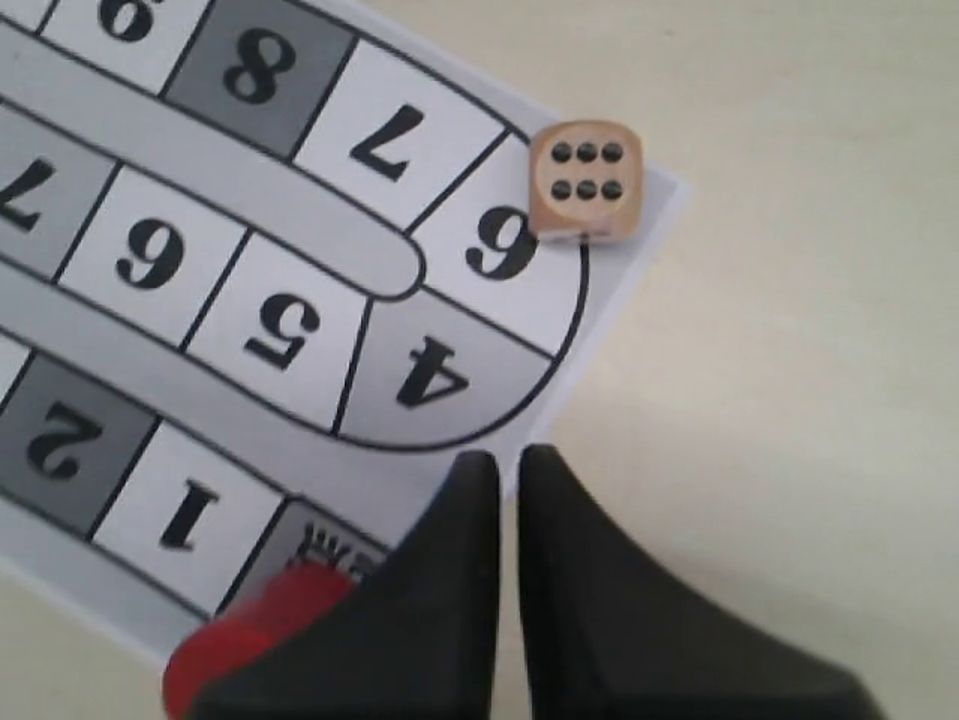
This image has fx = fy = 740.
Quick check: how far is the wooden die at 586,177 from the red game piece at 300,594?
13.6 centimetres
